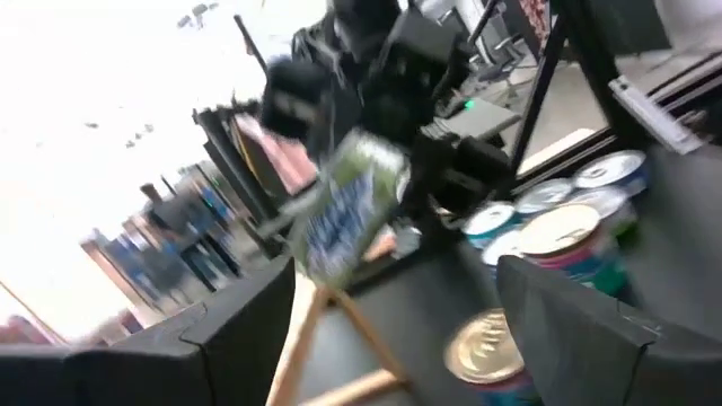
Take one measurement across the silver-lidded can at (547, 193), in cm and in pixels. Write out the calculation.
True span ≈ 8.5 cm
Endpoints: (516, 210), (571, 182)
Span in the image = sqrt((571 - 516)^2 + (210 - 182)^2) = 62 px
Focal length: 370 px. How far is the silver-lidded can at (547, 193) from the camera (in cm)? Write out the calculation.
Depth = focal length * true span / span in the image = 370 * 8.5 / 62 = 50.7 cm
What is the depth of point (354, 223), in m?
0.166
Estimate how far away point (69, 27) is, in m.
3.365
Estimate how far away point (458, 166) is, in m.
0.276
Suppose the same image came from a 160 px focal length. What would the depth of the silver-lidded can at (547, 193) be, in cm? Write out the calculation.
Depth = focal length * true span / span in the image = 160 * 8.5 / 62 = 21.9 cm
